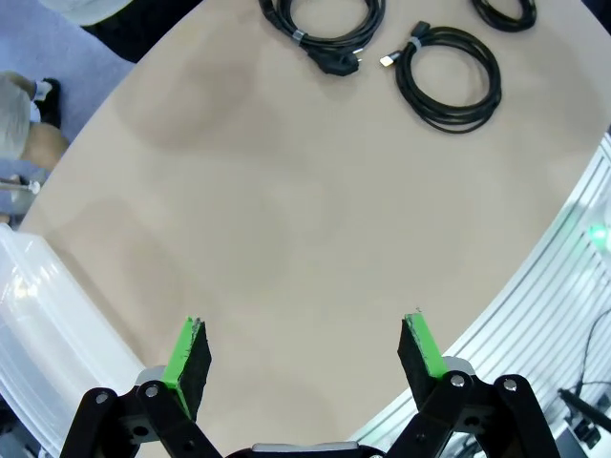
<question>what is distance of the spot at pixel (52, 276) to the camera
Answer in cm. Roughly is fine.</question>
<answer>36 cm</answer>
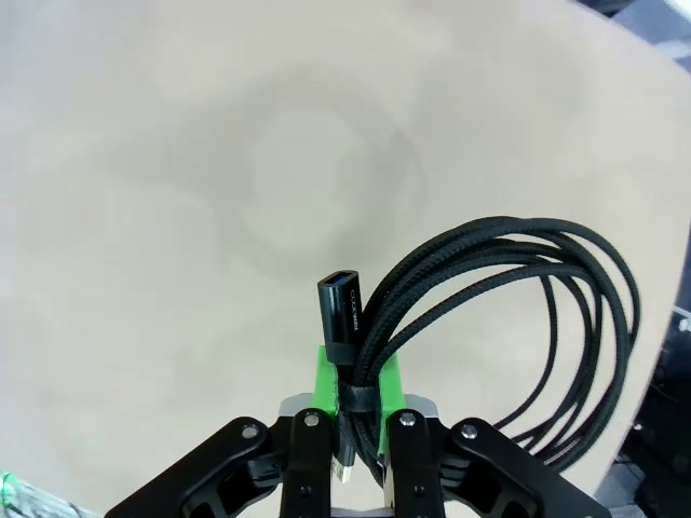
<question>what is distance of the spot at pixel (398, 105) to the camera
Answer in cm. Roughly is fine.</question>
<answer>25 cm</answer>
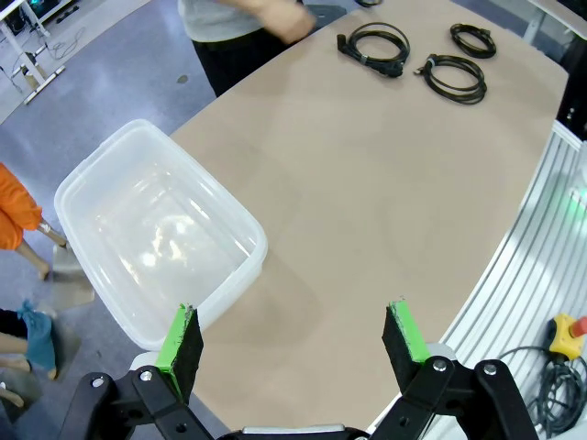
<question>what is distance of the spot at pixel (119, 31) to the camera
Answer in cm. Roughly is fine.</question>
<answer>242 cm</answer>
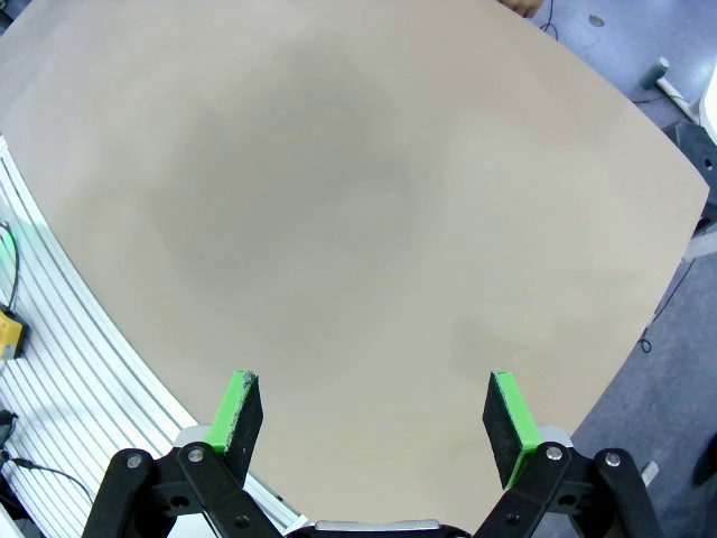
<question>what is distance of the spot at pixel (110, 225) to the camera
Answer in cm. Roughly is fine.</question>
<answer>40 cm</answer>
